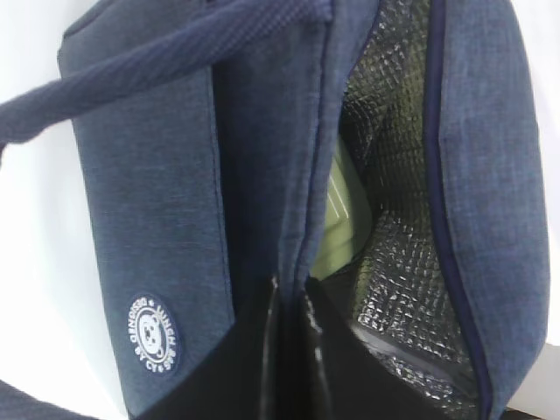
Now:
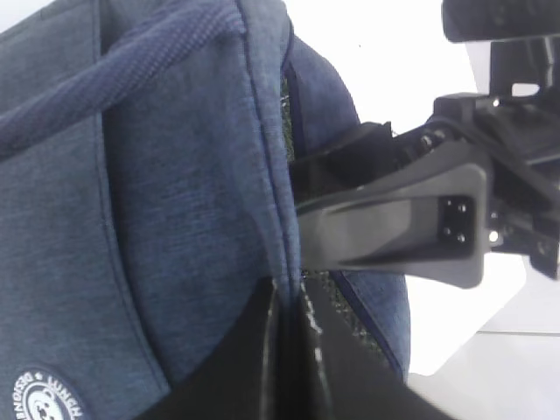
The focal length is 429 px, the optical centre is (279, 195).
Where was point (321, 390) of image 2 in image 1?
on the gripper
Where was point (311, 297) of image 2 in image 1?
on the gripper
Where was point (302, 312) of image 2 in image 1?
on the gripper
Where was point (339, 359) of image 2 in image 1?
on the gripper
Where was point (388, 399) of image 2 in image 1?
on the gripper
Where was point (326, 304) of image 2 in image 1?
on the gripper
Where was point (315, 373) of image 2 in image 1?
on the gripper
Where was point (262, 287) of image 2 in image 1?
on the gripper
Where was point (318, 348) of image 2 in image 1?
on the gripper
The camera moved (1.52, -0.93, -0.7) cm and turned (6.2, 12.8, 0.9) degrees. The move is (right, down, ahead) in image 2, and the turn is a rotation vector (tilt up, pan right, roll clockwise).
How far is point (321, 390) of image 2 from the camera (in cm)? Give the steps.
In image 1: it moves with the camera, so can't triangulate
Estimated depth ≈ 6.8 cm
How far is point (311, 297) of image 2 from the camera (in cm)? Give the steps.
In image 1: it moves with the camera, so can't triangulate
Estimated depth ≈ 10.2 cm
